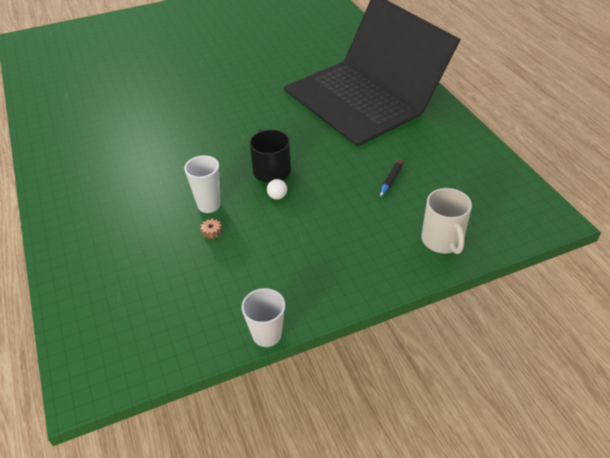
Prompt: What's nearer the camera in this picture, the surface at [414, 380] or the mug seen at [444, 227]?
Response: mug seen at [444, 227]

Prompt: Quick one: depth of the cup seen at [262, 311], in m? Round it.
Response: 1.1

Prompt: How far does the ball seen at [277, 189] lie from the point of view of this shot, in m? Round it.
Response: 1.3

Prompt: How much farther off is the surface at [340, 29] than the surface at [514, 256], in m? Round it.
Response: 0.7

